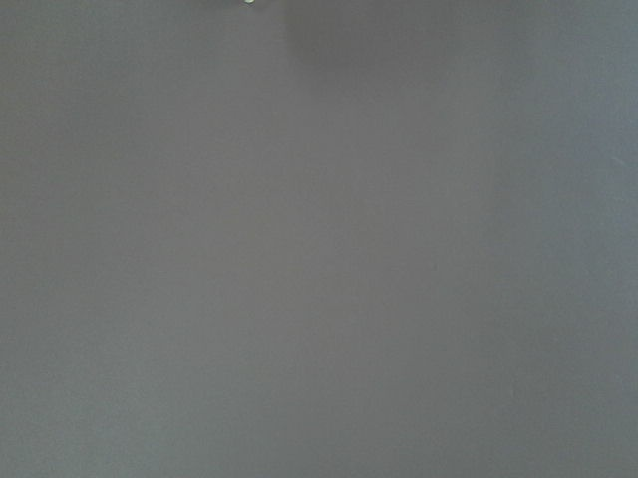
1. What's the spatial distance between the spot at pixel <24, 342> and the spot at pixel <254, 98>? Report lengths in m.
about 0.262 m
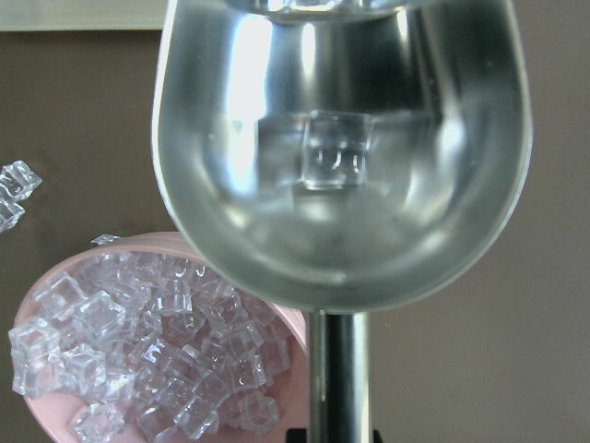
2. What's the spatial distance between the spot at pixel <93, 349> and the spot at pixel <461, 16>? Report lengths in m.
about 0.280 m
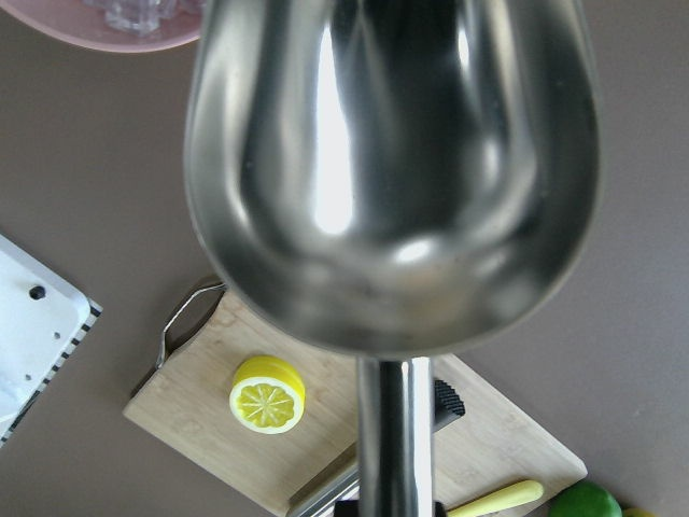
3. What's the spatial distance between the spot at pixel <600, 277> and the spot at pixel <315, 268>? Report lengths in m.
about 0.312 m
